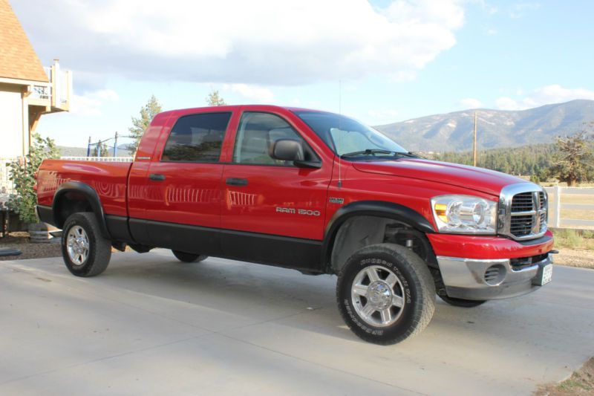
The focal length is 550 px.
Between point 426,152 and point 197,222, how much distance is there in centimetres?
286

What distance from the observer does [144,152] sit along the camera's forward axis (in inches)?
245

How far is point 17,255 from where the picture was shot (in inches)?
341

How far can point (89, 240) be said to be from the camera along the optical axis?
6.59 m

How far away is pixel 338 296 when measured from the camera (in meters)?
4.57

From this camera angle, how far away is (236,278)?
692 cm

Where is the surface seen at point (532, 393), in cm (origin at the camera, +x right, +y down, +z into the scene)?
(152, 126, 353)

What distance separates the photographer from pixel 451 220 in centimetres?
414

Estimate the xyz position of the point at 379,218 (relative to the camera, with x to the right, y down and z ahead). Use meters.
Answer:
(0.69, 0.17, 4.63)

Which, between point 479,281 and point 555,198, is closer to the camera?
point 479,281

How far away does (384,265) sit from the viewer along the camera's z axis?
4.34 metres

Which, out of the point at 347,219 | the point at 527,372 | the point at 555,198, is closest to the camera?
the point at 527,372

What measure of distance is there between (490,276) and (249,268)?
4136 mm

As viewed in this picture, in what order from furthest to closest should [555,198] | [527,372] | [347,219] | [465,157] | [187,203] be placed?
[465,157] > [555,198] > [187,203] > [347,219] > [527,372]

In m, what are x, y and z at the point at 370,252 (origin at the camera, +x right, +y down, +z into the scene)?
(0.59, 0.44, 4.41)

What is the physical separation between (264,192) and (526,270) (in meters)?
2.31

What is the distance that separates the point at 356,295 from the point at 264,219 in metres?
1.14

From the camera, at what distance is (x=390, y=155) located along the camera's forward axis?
5.25m

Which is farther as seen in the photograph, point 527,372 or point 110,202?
point 110,202

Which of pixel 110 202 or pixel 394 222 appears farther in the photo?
pixel 110 202

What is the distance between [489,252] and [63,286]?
15.3ft

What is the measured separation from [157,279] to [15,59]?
42.2ft

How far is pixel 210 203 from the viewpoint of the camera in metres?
5.47
